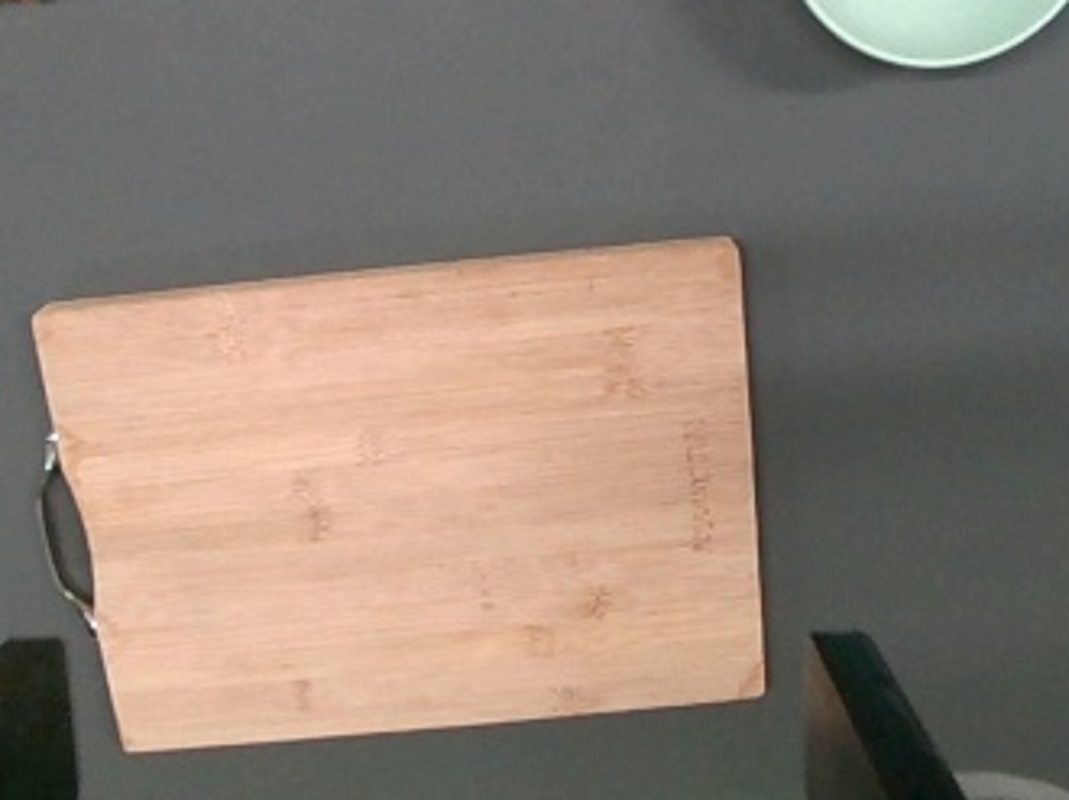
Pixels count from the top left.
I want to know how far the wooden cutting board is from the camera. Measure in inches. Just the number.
23.7
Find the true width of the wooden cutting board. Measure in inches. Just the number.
12.6
